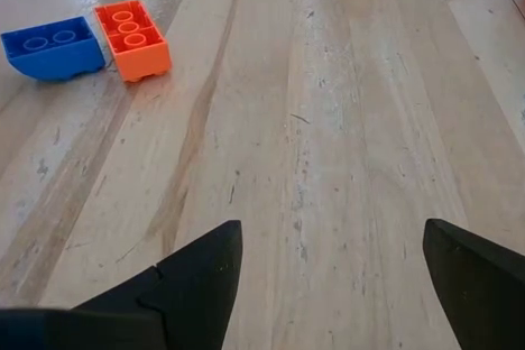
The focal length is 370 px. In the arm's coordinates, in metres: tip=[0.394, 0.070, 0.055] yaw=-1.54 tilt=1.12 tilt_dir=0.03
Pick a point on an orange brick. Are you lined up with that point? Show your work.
Orange brick: pixel (131, 40)
Where the gripper would land if it went straight down: (319, 309)
Gap right in the picture ≈ -0.115 m
Gap up in the picture ≈ 0.156 m
Picture right, in the arm's axes = (cos(yaw), sin(yaw)) = (cos(-1.54), sin(-1.54)) = (0.031, -1.000)
Picture up, in the arm's axes = (-sin(yaw), cos(yaw)) = (1.000, 0.031)
Move = gap right × picture right + gap up × picture up = -0.115 × (0.031, -1.000) + 0.156 × (1.000, 0.031) = (0.152, 0.120) m
Goal = tip + move = (0.394, 0.070) + (0.152, 0.120) = (0.546, 0.190) m
Length of the move = √(0.152² + 0.120²) = 0.194 m
Lined up (within 0.02 m)? 0.194 ≥ 0.02, so no
